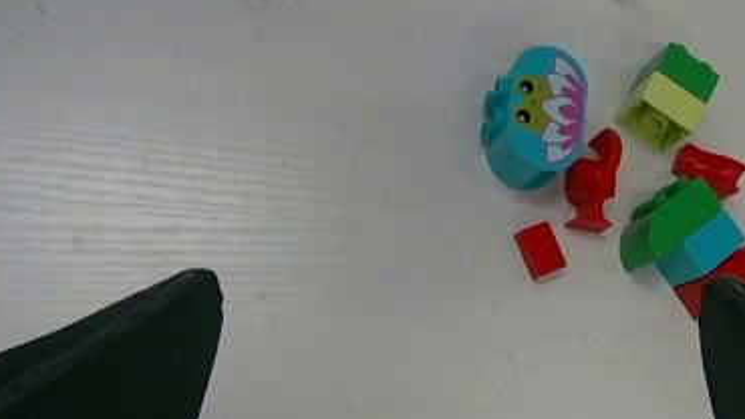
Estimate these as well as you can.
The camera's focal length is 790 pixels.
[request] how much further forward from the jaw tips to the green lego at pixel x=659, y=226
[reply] 139 mm
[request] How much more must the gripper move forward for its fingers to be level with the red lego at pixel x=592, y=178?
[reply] 162 mm
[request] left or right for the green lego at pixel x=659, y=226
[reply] Right
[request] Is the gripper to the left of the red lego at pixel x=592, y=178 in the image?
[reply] Yes
